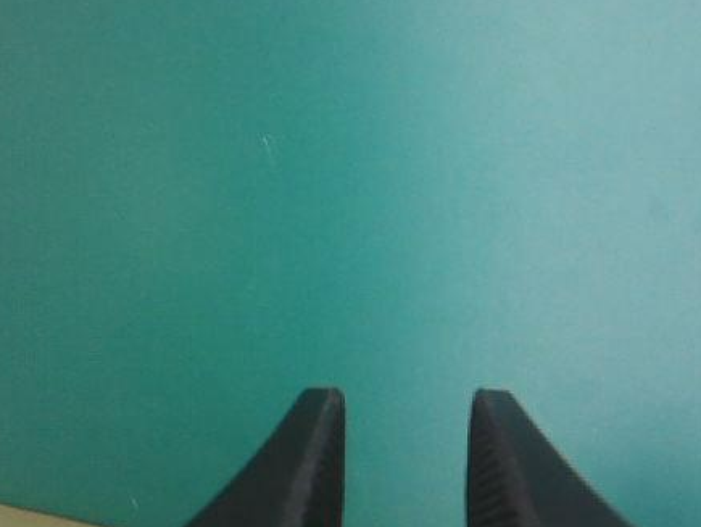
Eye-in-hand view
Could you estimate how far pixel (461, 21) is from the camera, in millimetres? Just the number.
341
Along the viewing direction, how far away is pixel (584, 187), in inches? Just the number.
11.9
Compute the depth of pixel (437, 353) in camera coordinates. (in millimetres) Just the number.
307
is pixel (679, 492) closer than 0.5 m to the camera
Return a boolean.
true
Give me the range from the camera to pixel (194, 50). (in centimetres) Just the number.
38.7
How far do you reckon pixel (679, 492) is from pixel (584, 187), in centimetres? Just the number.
11.4
